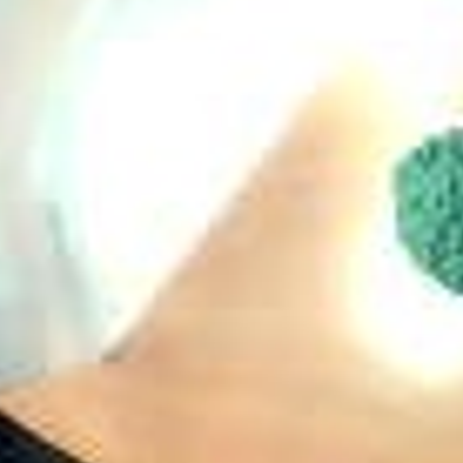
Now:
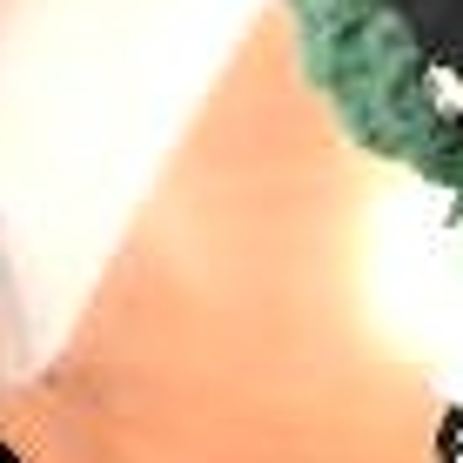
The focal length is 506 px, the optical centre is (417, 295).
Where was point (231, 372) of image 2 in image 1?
[292, 323]
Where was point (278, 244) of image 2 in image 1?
[335, 218]
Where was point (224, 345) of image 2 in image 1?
[286, 302]
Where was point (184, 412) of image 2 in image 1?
[243, 367]
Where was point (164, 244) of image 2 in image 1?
[228, 229]
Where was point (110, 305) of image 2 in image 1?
[168, 287]
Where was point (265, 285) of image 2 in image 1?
[324, 249]
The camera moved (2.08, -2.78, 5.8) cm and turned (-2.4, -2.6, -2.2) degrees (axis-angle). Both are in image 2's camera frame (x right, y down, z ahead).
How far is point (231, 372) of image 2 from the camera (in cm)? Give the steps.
Match in image 1: (292, 323)
Lens distortion: too large to triangulate
Depth by eye ≈ 18.5 cm
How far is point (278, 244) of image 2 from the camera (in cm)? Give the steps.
Match in image 1: (335, 218)
Lens distortion: small
Without the rotation = (335, 218) rotated by (2.4, 2.6, 2.2) degrees = (361, 194)
Disparity in x = 361 − 278 = 83 px
Pixels from centre = 361 − 417 = -56 px
Depth = (focal length × move right − pixels from centre × move ahead) / disparity = (506 × 2.08 − (-56) × 5.8) / 83 = (1052.48 − (-324.8)) / 83 = 1377.28 / 83 = 16.6 cm
